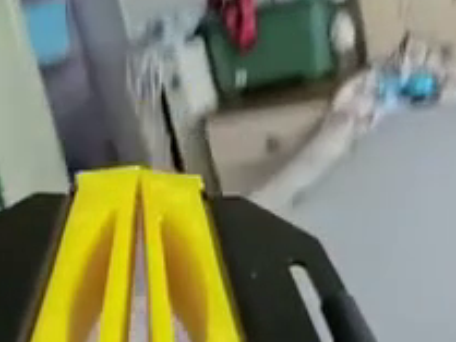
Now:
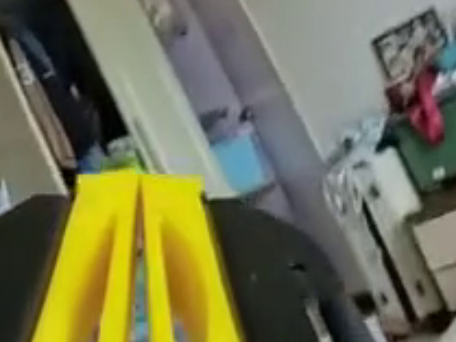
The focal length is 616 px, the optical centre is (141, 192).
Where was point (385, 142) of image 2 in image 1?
[195, 35]
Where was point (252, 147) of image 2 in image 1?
[63, 13]
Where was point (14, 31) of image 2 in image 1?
out of view
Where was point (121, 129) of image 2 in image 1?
out of view
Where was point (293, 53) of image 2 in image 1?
out of view
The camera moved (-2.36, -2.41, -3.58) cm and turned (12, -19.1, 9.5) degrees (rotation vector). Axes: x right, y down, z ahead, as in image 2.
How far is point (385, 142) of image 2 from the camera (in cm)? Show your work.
Same point in image 1: (195, 35)
Lens distortion: too large to triangulate
Depth by eye ≈ 240.0 cm
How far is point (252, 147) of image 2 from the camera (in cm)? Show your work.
Same point in image 1: (63, 13)
Lens distortion: small
Without the rotation = (63, 13) rotated by (-12, 19.1, -9.5) degrees = (252, 144)
Parallax in y = 144 - 147 = -3 px, too small to triangulate
Depth by eye ≈ 320.4 cm
